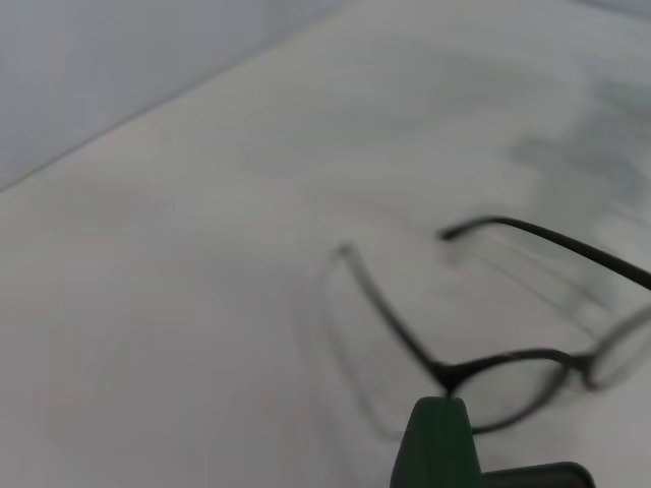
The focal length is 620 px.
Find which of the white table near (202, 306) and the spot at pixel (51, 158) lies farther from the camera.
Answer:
spot at pixel (51, 158)
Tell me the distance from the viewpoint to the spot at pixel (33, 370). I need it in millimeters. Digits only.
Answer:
303
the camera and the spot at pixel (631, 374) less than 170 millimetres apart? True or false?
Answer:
False
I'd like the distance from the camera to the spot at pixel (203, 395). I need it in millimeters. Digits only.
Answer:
298
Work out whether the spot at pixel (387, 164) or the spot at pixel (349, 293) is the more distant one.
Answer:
spot at pixel (387, 164)
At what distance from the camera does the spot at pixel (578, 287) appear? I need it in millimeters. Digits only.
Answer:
374
